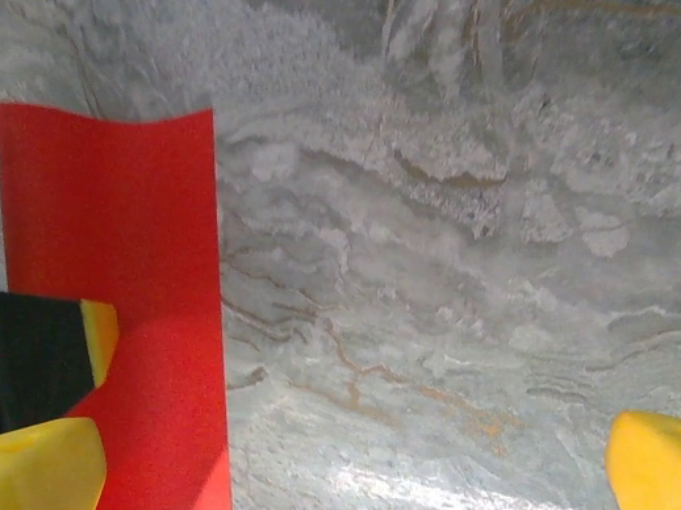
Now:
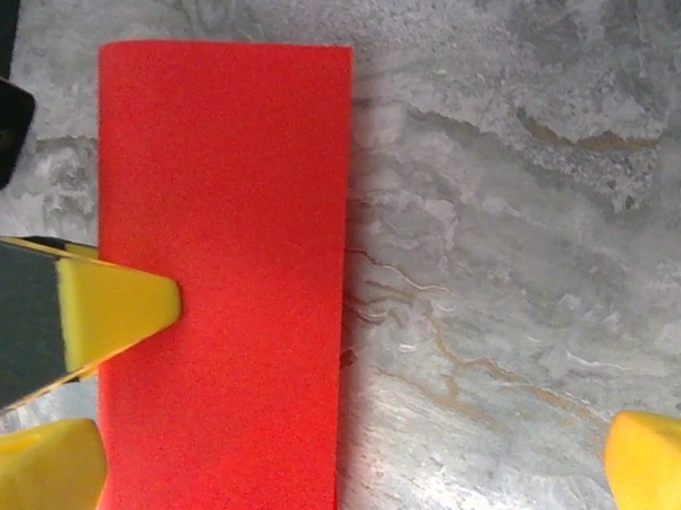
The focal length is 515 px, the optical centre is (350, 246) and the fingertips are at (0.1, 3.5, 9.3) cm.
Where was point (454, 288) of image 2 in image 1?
[350, 306]
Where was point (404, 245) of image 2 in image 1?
[303, 269]
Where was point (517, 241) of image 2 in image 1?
[400, 263]
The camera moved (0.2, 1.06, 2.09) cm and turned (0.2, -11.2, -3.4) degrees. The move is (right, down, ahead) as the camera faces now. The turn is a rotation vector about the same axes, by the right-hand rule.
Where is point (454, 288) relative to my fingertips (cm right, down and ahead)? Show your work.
Same point in image 1: (350, 306)
Lens distortion: small
Without the rotation = (350, 306) rotated by (-0.2, 11.2, 3.4) degrees = (448, 312)
Disparity in y = 312 − 288 = 24 px
Pixels from centre = 312 − 246 = 66 px
Depth = (focal length × move down − pixels from centre × move ahead) ÷ disparity = (515 × 1.06 − 66 × 2.09) ÷ 24 = (545.9 − 137.94) ÷ 24 = 407.96 ÷ 24 = 17.0 cm
Right of the camera = (x − centre x) × depth ÷ focal length = (454 − 350) × 17.0 ÷ 515 = 3.4 cm
Down from the camera = (y − centre y) × depth ÷ focal length = (288 − 246) × 17.0 ÷ 515 = 1.4 cm
Offset = (right, down, depth) − fingertips = (3.4, 1.4, 17.0) − (0.1, 3.5, 9.3) = (3.3, -2.1, 7.7) cm
Would closing now pinch that exact spot? no
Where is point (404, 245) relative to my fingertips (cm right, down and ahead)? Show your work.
Same point in image 1: (303, 269)
Lens distortion: small
Without the rotation = (303, 269) rotated by (-0.2, 11.2, 3.4) degrees = (403, 271)
Disparity in y = 271 − 245 = 26 px
Pixels from centre = 271 − 246 = 25 px
Depth = (focal length × move down − pixels from centre × move ahead) ÷ disparity = (515 × 1.06 − 25 × 2.09) ÷ 26 = (545.9 − 52.25) ÷ 26 = 493.65 ÷ 26 = 19.0 cm
Right of the camera = (x − centre x) × depth ÷ focal length = (404 − 350) × 19.0 ÷ 515 = 2.0 cm
Down from the camera = (y − centre y) × depth ÷ focal length = (245 − 246) × 19.0 ÷ 515 = 0.0 cm
Offset = (right, down, depth) − fingertips = (2.0, 0.0, 19.0) − (0.1, 3.5, 9.3) = (1.9, -3.5, 9.7) cm
Would closing now pinch that exact spot? no
